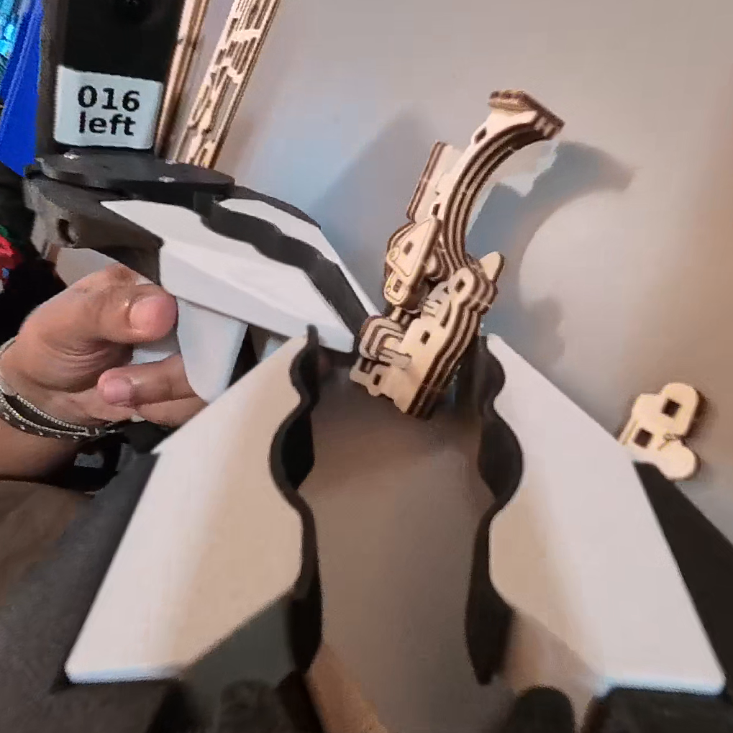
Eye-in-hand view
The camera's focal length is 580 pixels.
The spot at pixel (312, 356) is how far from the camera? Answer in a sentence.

The spot at pixel (312, 356) sits 5.0 in from the camera.

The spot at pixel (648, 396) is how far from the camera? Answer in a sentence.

The spot at pixel (648, 396) sits 4.6 in from the camera.

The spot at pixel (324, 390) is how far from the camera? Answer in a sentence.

The spot at pixel (324, 390) sits 8.6 in from the camera.

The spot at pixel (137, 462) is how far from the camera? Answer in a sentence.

The spot at pixel (137, 462) sits 3.7 in from the camera.

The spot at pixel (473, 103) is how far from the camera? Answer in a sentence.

The spot at pixel (473, 103) sits 7.5 in from the camera.

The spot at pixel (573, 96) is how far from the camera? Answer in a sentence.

The spot at pixel (573, 96) sits 6.2 in from the camera.

